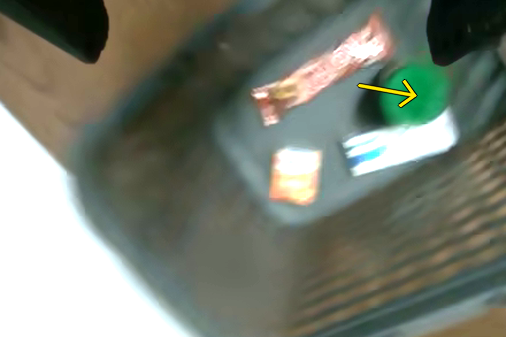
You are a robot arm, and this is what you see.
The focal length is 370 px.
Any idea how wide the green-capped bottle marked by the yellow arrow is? 6.8 centimetres
